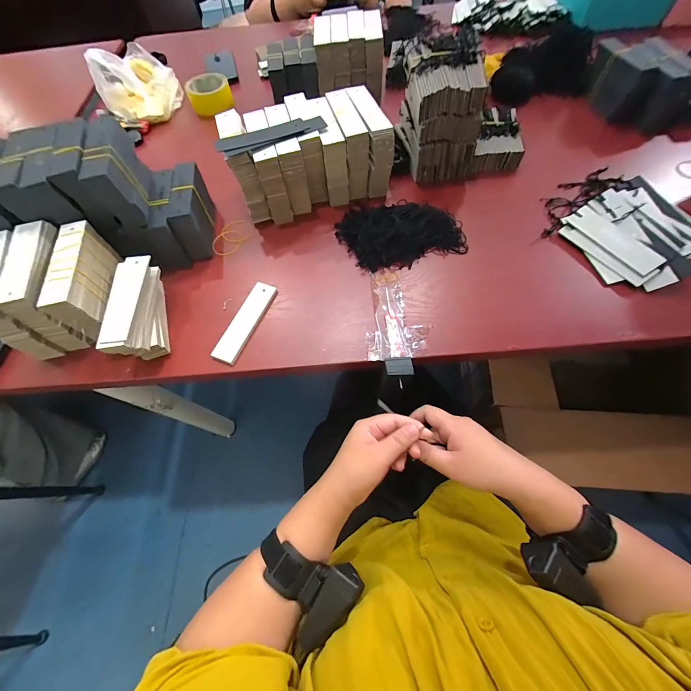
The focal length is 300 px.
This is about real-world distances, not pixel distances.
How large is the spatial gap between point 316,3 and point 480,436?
1455 millimetres

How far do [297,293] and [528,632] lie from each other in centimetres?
41.1

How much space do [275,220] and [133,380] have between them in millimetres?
320

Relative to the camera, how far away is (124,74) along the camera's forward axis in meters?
0.653

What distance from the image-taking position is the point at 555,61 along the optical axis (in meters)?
0.750

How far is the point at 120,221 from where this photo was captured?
16.05 inches

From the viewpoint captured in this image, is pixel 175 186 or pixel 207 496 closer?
pixel 175 186

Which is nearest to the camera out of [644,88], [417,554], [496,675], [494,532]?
[496,675]

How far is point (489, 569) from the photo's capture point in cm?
29.7

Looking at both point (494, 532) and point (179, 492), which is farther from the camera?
point (179, 492)

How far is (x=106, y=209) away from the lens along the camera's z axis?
15.43 inches

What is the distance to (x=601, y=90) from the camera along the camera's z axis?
2.194ft

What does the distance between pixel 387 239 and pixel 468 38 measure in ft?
1.105

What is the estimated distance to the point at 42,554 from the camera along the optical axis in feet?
4.107

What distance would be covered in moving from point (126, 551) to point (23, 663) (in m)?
0.338

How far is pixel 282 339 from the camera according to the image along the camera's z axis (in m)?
0.412

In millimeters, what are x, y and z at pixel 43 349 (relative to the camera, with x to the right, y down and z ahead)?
(-400, 6, 399)

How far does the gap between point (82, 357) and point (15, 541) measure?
1.432 metres

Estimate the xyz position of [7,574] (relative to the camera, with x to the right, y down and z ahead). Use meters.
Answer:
(-1.312, 0.889, 1.169)

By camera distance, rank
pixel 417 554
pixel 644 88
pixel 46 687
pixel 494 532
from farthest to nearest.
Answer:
pixel 46 687 > pixel 644 88 > pixel 494 532 > pixel 417 554

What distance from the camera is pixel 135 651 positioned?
0.875 metres

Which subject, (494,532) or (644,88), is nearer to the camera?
(494,532)

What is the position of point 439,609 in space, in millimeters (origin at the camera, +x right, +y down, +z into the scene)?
(76, 213, 244)
